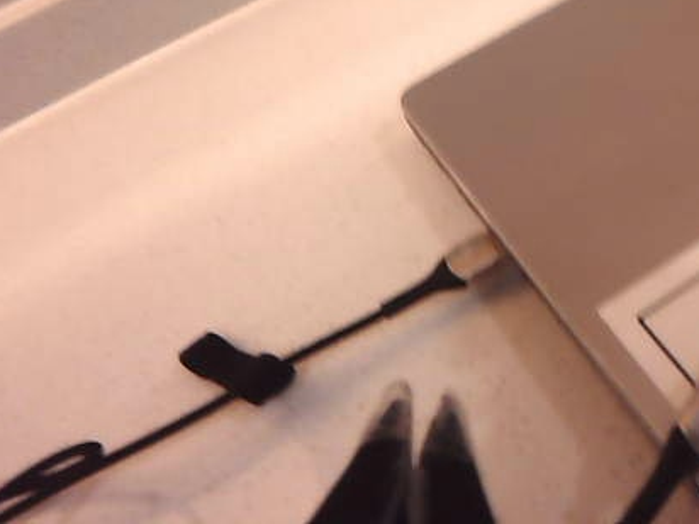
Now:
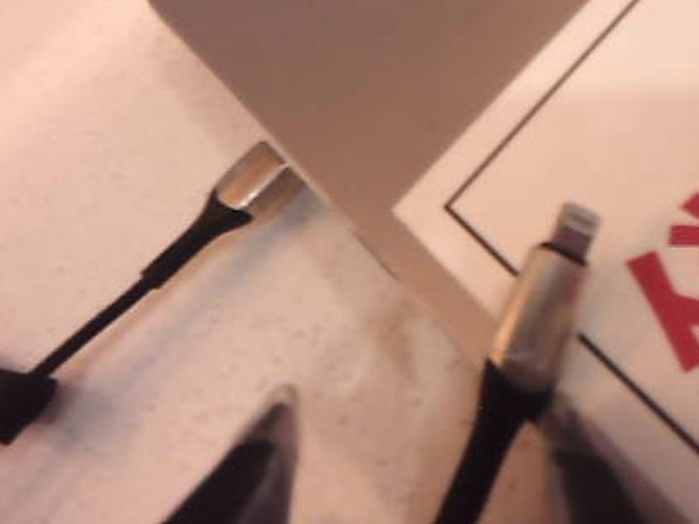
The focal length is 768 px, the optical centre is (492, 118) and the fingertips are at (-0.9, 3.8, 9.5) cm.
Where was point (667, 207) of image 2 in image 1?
out of view
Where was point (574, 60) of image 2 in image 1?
out of view
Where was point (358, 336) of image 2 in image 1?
[536, 393]
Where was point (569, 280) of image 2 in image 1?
out of view
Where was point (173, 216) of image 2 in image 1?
[388, 267]
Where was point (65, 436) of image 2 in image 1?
[287, 412]
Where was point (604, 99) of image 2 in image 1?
out of view
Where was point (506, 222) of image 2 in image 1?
[684, 341]
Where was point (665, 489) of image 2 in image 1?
out of view
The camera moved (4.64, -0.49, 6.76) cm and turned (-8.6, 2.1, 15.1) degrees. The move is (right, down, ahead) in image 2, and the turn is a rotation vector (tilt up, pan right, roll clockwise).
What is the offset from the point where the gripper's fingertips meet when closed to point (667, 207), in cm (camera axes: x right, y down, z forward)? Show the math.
Match in image 1: out of view, so can't triangulate
Depth by eye ≈ 11.8 cm
Right of the camera = (x - centre x) · depth / focal length = (667 - 492) · 11.8 / 768 = 2.7 cm
Down from the camera = (y - centre y) · depth / focal length = (207 - 118) · 11.8 / 768 = 1.4 cm
From the fingertips = (right, down, depth) - fingertips = (2.7, 1.4, 11.8) - (-0.9, 3.8, 9.5) = (3.6, -2.4, 2.3) cm
Between the fingers? no
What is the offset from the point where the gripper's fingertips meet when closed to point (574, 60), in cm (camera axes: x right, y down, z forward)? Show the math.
Match in image 1: out of view, so can't triangulate
Depth by eye ≈ 14.2 cm
Right of the camera = (x - centre x) · depth / focal length = (574 - 492) · 14.2 / 768 = 1.5 cm
Down from the camera = (y - centre y) · depth / focal length = (60 - 118) · 14.2 / 768 = -1.1 cm
From the fingertips = (right, down, depth) - fingertips = (1.5, -1.1, 14.2) - (-0.9, 3.8, 9.5) = (2.4, -4.9, 4.7) cm
Between the fingers? no
